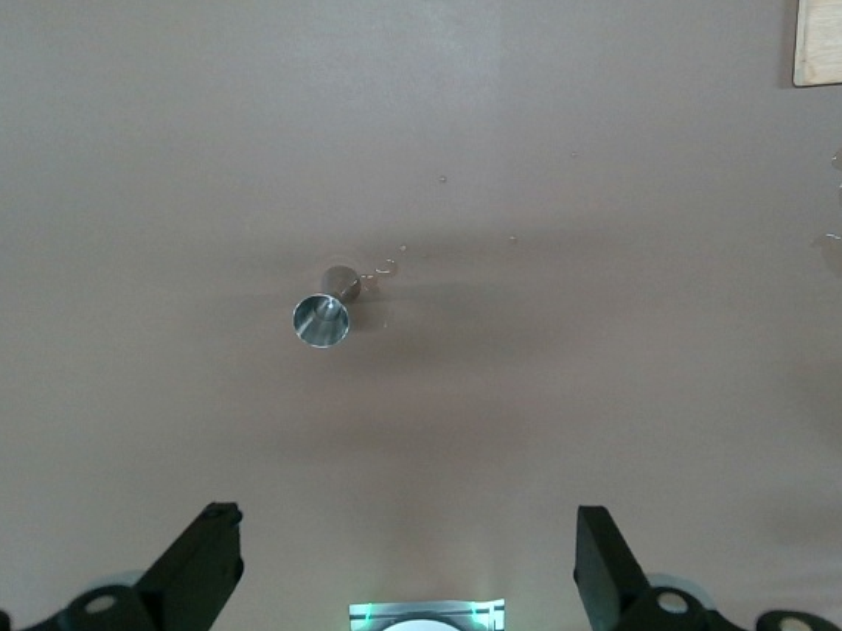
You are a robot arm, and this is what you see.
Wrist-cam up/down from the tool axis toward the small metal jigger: Up.
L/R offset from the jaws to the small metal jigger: 10cm to the left.
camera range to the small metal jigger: 48cm.
